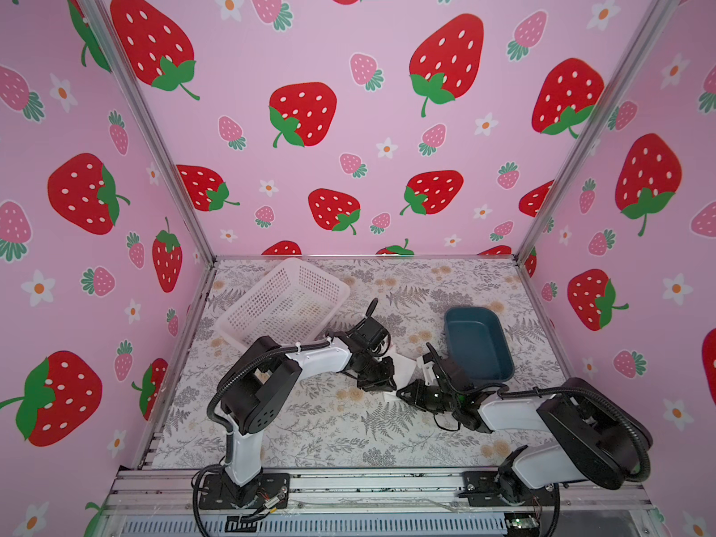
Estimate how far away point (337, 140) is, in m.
0.942
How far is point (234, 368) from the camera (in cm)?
52.9
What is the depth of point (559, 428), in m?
0.468
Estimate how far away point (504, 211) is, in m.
1.136
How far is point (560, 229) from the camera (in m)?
1.053
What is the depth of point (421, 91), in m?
0.843
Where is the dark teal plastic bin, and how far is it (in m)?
(476, 338), 1.010 m
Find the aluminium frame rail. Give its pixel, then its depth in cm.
(270, 495), 73.5 cm
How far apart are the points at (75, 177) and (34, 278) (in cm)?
22.2
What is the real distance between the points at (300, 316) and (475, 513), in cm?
69.2
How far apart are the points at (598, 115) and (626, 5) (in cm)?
22.8
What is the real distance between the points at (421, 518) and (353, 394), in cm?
31.7
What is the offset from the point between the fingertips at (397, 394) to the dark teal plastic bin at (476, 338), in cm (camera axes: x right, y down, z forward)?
26.0, -13.7, 11.3
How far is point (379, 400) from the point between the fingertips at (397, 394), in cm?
5.2
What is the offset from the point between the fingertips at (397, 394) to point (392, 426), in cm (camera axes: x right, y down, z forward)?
-2.0, 6.8, -4.9
